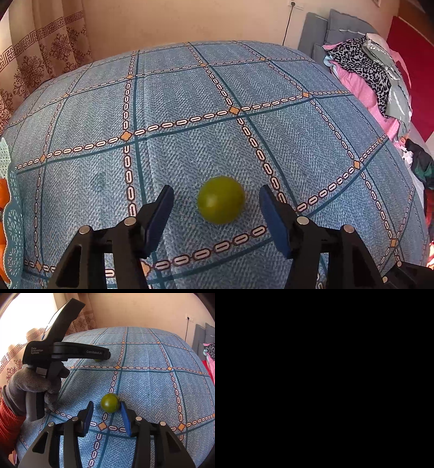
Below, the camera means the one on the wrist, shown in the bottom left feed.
Prompt: Give the depth of the darker green round fruit at [110, 403] relative to the camera.
A: 11.1cm B: 1.9cm C: 6.2cm D: 3.5cm
Response: A

Prompt: quick q: the spot at [142, 354] farther from cam than the spot at [125, 327]?
A: Yes B: No
Response: B

Prompt: Checking: how far is the spot at [107, 384] from my camera right now?
A: 41.8cm B: 16.4cm C: 26.2cm D: 66.6cm
Response: B

Prompt: How much farther into the scene does the spot at [105, 340] lie than the spot at [86, 429]?
A: 46.3cm B: 22.8cm
Response: B

